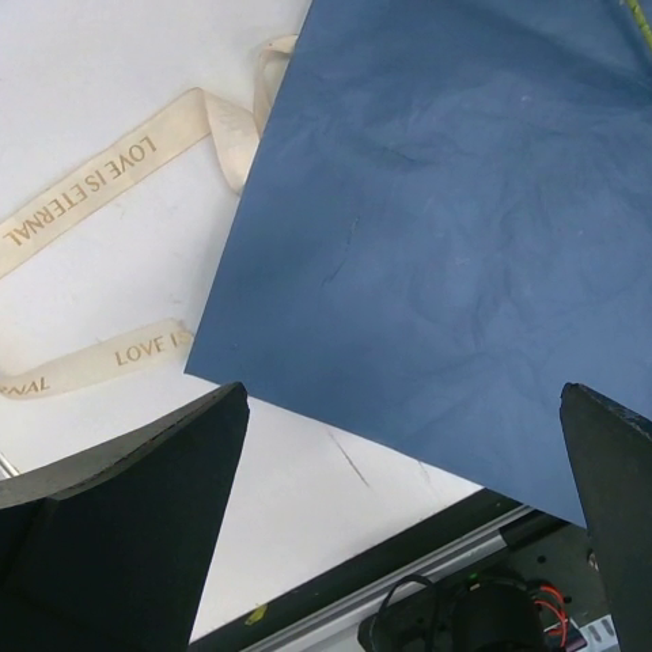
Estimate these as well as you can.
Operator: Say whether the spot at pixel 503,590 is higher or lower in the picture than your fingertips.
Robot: In the picture, the spot at pixel 503,590 appears lower than the fingertips.
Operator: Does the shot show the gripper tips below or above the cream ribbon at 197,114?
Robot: In the shot, the gripper tips are below the cream ribbon at 197,114.
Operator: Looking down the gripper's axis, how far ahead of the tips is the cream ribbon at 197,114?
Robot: Still 8.5 in.
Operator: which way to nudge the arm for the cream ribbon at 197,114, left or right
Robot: The cream ribbon at 197,114? left.
